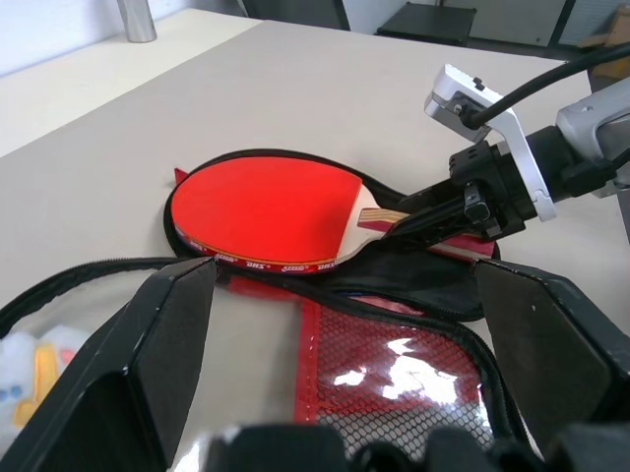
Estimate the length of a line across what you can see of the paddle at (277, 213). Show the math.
True span: about 16.5 cm
Edges: (171, 204), (393, 224)
Span in the image = sqrt((393 - 171)^2 + (224 - 204)^2) = 223 px
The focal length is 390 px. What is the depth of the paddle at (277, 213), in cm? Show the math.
Distance = focal length * true span / span in the image = 390 * 16.5 / 223 = 28.9 cm
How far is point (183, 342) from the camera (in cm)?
7.6
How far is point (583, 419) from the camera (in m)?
0.063
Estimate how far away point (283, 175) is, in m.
0.336
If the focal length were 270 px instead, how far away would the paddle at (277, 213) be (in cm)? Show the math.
Distance = focal length * true span / span in the image = 270 * 16.5 / 223 = 20.0 cm
